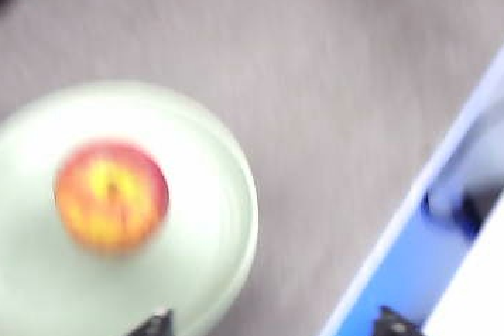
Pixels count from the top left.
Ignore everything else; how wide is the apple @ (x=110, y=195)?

6.6 cm.

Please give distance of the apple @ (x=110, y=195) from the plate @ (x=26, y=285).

9.7 cm.

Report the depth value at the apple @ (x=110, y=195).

38.3 cm.

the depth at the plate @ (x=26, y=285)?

42.3 cm.

